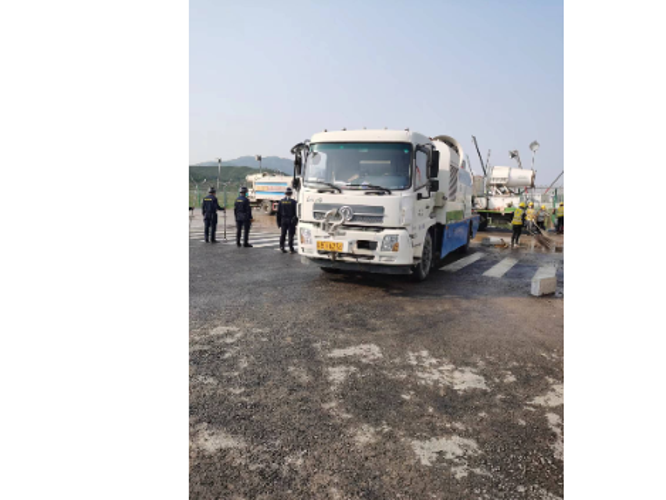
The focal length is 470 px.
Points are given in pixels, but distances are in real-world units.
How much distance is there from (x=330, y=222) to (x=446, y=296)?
2200 mm

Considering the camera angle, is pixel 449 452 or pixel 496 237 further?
pixel 496 237

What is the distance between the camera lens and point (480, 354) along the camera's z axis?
14.8 feet

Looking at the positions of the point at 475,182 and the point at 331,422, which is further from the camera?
the point at 475,182

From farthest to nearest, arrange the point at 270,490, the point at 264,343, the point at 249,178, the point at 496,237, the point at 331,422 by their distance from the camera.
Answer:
1. the point at 249,178
2. the point at 496,237
3. the point at 264,343
4. the point at 331,422
5. the point at 270,490

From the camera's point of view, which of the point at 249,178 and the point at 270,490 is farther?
the point at 249,178

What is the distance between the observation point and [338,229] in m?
7.57

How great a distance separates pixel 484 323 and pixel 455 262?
5.39m

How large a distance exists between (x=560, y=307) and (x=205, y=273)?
20.3ft

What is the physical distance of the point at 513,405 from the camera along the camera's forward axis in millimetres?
3398

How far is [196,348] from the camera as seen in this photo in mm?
4721

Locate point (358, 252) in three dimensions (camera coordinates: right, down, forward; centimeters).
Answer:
(41, 3, 746)

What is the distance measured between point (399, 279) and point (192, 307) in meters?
3.77

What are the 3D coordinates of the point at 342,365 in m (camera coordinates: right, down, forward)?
(0.09, 1.04, 4.23)

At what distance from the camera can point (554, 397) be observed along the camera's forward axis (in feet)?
11.6

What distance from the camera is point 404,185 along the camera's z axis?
7.45 m

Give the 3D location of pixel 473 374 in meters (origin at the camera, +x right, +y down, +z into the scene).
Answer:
(1.23, 1.09, 4.01)

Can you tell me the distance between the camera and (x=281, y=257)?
1125 cm

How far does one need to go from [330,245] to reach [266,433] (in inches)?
186

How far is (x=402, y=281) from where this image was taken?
8.30m

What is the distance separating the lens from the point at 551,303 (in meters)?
6.78

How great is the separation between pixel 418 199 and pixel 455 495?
562cm

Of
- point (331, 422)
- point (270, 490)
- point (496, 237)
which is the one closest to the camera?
point (270, 490)
